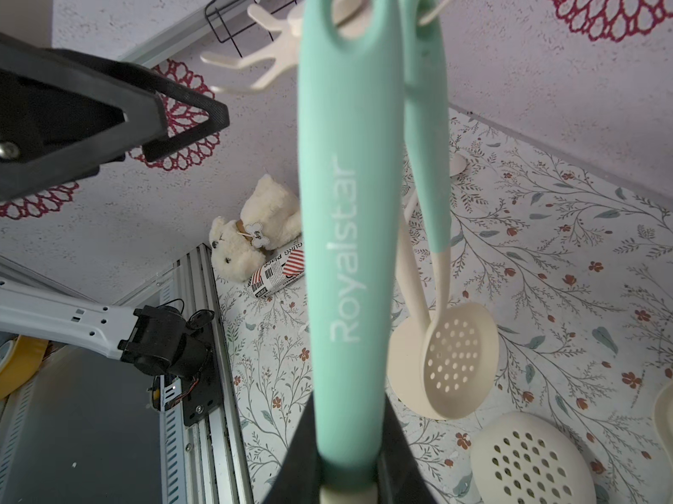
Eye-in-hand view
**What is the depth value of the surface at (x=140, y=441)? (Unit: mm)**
514

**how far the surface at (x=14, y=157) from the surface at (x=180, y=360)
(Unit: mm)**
455

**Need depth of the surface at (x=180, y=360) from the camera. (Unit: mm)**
504

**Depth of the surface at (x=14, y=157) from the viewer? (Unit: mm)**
124

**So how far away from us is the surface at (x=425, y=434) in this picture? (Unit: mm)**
364

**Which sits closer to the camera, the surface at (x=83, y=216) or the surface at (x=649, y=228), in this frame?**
surface at (x=649, y=228)

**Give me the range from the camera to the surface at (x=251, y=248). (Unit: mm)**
595

